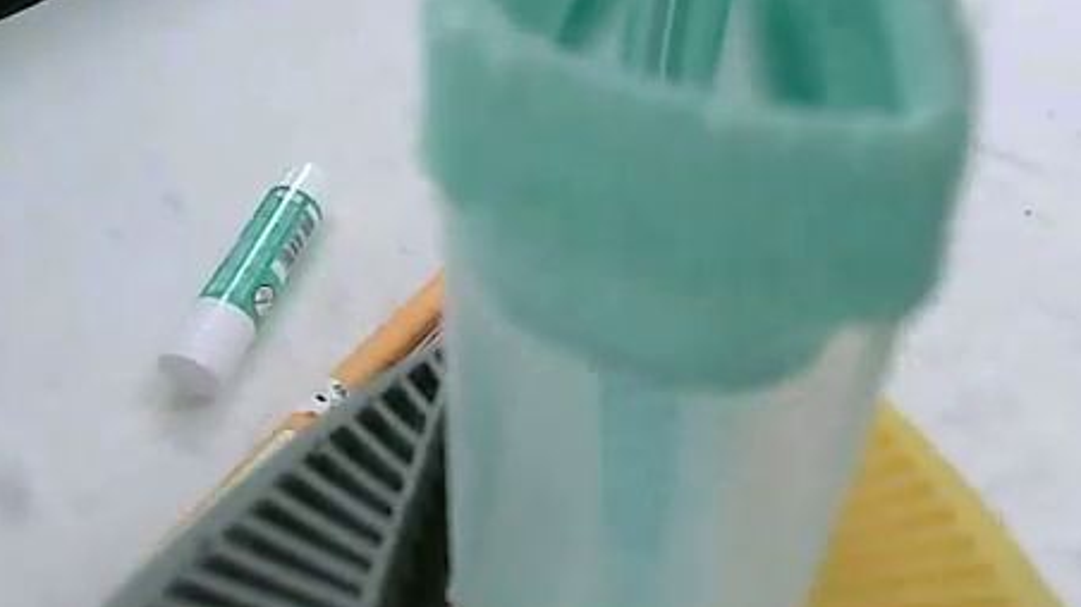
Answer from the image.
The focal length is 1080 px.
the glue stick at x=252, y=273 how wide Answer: Maybe 2.1 cm.
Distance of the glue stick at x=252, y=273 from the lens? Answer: Roughly 32.2 cm.
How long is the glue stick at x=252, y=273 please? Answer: About 8.7 cm, I think.
